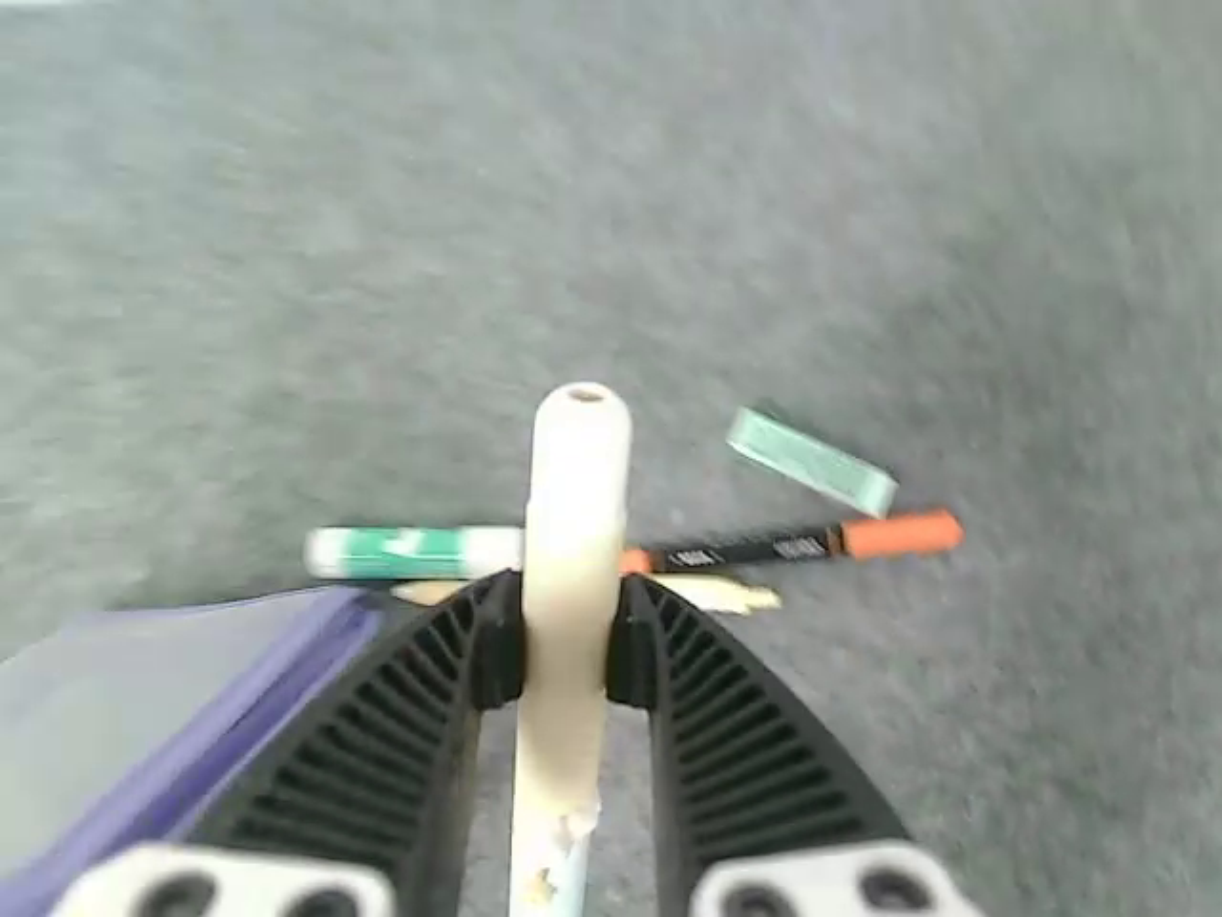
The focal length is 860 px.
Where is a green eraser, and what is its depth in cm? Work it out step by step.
Pixel: (812, 465)
Edges: (732, 426), (892, 500)
Apparent size = √((892 − 732)² + (500 − 426)²) = 176 px
Physical size ≈ 6.6 cm
Distance = focal length × physical size / apparent size = 860 × 6.6 / 176 = 32.2 cm
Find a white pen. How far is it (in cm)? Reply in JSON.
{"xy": [577, 480], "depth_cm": 11.6}
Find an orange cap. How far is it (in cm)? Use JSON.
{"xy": [904, 535], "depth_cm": 31.3}
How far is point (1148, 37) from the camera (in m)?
0.350
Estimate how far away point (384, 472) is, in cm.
35.3
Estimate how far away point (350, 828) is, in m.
0.081
